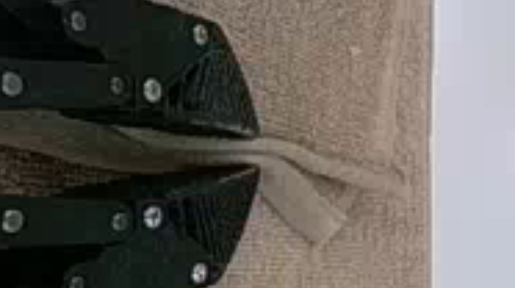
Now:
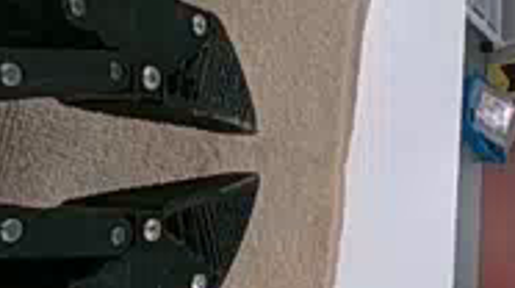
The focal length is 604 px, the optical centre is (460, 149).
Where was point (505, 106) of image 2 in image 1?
out of view
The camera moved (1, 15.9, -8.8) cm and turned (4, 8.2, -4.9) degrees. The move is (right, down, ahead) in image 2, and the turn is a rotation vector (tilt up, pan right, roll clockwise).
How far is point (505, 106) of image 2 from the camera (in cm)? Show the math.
Same point in image 1: out of view, so can't triangulate
Depth ≈ 217.3 cm
